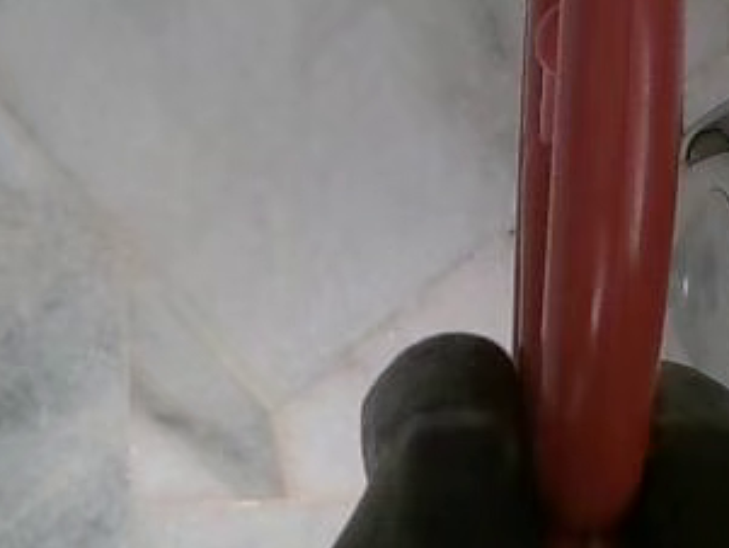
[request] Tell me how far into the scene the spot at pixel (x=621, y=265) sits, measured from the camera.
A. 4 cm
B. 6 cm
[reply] B
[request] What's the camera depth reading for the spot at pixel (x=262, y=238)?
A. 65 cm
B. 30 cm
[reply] A
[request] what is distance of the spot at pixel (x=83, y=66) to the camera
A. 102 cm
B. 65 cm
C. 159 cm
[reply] B
